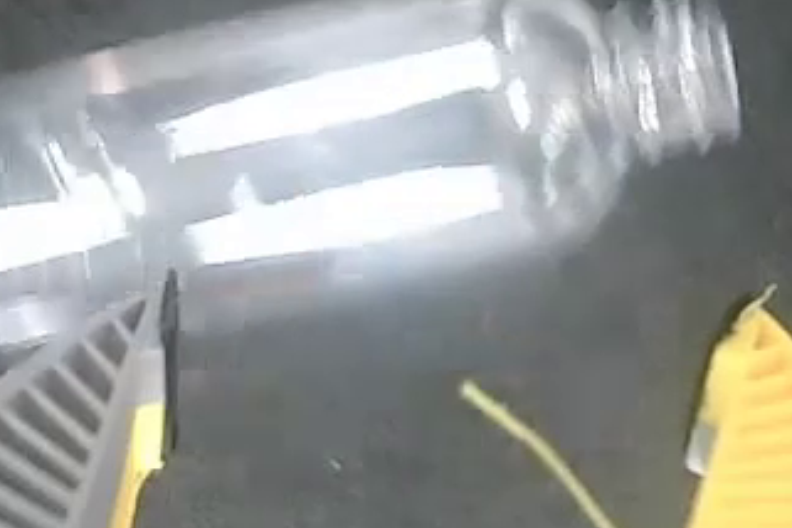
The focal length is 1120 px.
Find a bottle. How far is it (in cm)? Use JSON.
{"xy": [299, 159], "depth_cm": 19.6}
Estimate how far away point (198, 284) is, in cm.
21.0
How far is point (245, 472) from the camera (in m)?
0.224
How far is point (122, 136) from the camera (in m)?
0.202
